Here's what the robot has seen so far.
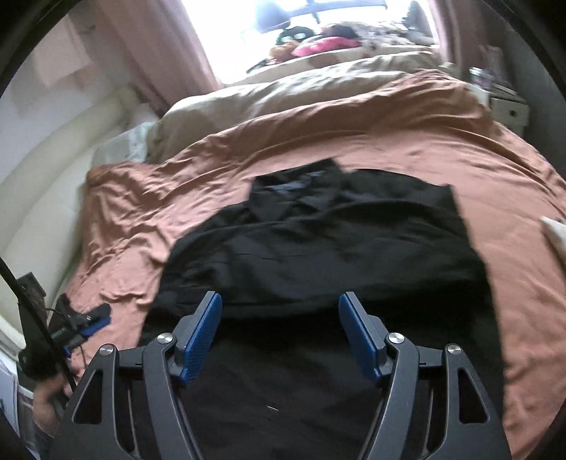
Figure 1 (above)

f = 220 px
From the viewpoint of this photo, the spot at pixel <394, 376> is 0.055 metres away.
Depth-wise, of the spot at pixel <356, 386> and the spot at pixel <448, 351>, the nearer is the spot at pixel <448, 351>.
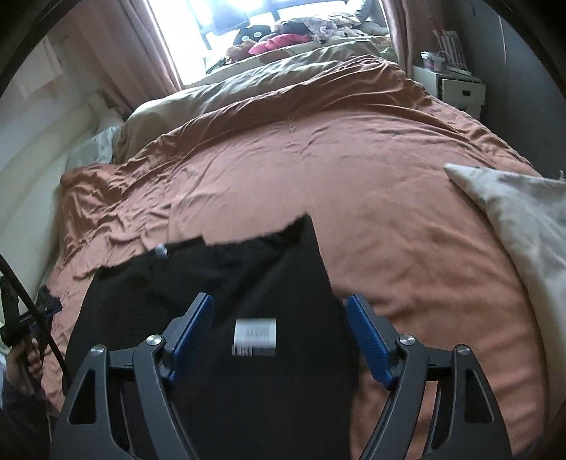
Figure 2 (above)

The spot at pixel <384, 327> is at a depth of 0.079 metres.
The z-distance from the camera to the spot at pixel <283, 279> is 0.212 metres.
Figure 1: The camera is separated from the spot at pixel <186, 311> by 0.323 metres.
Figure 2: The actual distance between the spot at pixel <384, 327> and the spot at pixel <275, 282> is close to 0.140 metres.
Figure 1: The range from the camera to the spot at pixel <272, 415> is 0.183 metres.
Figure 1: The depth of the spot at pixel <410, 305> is 0.208 metres.
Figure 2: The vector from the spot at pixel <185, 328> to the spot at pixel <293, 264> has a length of 0.151 metres.
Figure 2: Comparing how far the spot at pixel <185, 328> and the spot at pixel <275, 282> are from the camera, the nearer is the spot at pixel <185, 328>.
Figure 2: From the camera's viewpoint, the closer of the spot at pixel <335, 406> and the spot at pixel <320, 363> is the spot at pixel <335, 406>.
